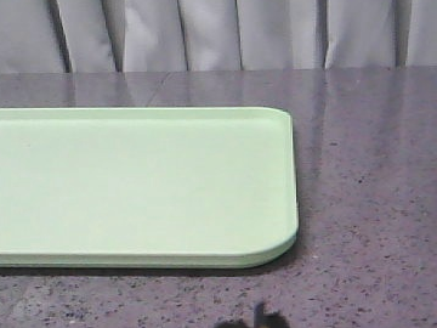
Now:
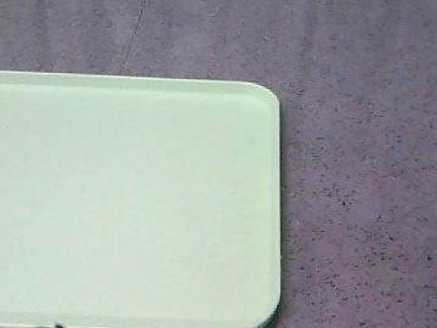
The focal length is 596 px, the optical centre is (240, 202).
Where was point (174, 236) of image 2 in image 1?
[188, 204]
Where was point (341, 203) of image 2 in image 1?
[358, 181]
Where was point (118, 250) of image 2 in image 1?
[131, 214]
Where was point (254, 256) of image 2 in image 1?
[270, 214]
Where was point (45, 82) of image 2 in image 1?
[69, 117]
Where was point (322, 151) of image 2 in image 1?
[335, 151]
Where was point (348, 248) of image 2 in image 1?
[368, 208]
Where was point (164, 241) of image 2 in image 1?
[178, 207]
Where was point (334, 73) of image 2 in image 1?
[344, 108]
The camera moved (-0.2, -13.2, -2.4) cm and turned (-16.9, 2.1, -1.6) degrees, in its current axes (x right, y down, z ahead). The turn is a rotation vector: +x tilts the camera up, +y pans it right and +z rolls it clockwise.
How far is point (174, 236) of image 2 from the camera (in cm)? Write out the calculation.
In image 1: (188, 204)
Lens distortion: small
Without the rotation = (188, 204) rotated by (16.9, -2.1, 1.6) degrees = (165, 21)
Disparity in y = 21 - 236 = -215 px
Pixels from centre = 21 - 202 = -181 px
Depth = (focal length * move down - pixels from centre * move ahead) / disparity = (596 * (-13.2) - (-181) * (-2.4)) / (-215) = (-7867.2 - 434.4) / (-215) = -8301.6 / (-215) = 38.6 cm
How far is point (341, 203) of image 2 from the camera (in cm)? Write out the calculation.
In image 1: (358, 181)
Lens distortion: small
Without the rotation = (358, 181) rotated by (16.9, -2.1, 1.6) degrees = (344, 2)
Disparity in y = 2 - 203 = -201 px
Pixels from centre = 2 - 202 = -200 px
Depth = (focal length * move down - pixels from centre * move ahead) / disparity = (596 * (-13.2) - (-200) * (-2.4)) / (-201) = (-7867.2 - 480) / (-201) = -8347.2 / (-201) = 41.5 cm
